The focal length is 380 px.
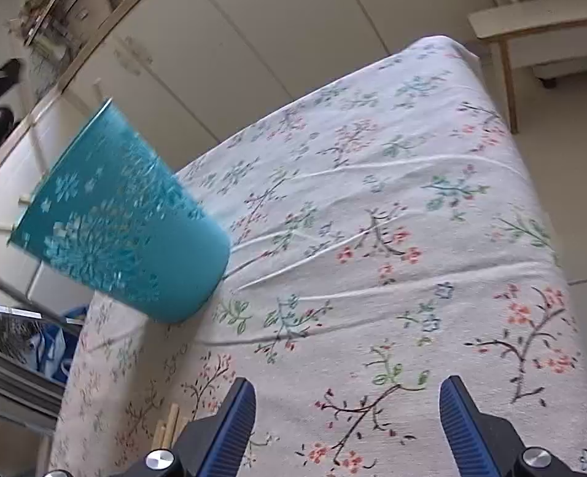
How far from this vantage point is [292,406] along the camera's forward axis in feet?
0.621

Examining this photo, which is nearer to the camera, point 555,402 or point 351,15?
point 555,402

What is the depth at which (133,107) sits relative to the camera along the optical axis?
1.376 meters

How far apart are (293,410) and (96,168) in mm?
189

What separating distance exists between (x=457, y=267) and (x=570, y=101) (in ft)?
2.836

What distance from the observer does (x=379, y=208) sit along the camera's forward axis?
23.8 cm

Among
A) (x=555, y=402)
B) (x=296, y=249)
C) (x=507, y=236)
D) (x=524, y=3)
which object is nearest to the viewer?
(x=555, y=402)

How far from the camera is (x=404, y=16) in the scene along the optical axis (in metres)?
0.953

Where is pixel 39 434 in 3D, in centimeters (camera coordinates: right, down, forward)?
(-53.4, 35.9, 56.1)

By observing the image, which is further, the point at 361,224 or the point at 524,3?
the point at 524,3

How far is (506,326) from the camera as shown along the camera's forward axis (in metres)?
0.142

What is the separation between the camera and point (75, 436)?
1.035 feet

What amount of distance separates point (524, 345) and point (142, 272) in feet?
0.805

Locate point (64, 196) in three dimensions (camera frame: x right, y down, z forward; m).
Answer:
(-0.145, -0.031, 0.207)

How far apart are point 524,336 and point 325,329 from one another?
109mm

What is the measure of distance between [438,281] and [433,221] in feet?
0.131

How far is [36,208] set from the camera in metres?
0.199

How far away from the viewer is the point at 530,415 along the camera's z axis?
0.113m

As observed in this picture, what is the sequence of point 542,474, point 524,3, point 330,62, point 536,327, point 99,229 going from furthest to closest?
point 330,62, point 524,3, point 99,229, point 536,327, point 542,474

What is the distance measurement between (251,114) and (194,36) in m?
0.375

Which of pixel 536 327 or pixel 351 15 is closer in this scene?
pixel 536 327

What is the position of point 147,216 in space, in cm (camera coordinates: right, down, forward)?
(-10.2, -1.8, 25.1)

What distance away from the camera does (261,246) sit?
0.293 m
